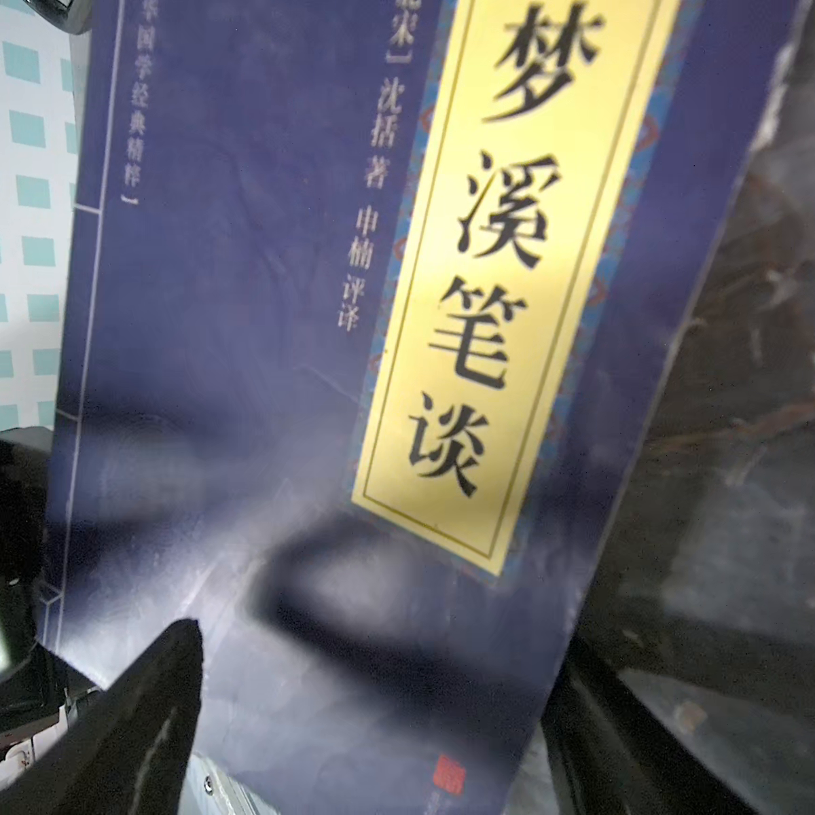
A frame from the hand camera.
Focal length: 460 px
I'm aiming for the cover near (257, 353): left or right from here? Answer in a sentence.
To bring the tool in line with the cover near (257, 353), nudge it left.
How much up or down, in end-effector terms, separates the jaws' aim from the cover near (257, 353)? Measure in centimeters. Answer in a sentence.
In the end effector frame, the vertical misalignment between the approach axis and the cover near (257, 353) is 5.4 cm up.
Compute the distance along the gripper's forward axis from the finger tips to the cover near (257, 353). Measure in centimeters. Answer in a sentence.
Along where the gripper points, the separation between its tips and the cover near (257, 353) is 2.2 cm.
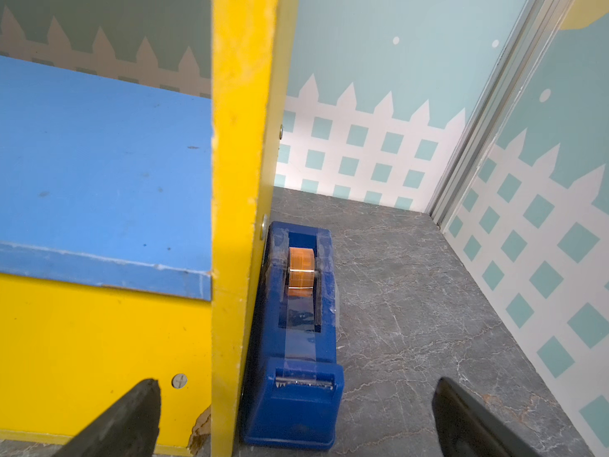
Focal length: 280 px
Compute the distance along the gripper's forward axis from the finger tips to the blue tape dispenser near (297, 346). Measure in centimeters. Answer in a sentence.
Along where the gripper points, the separation between its tips and the blue tape dispenser near (297, 346) is 7.0 cm.
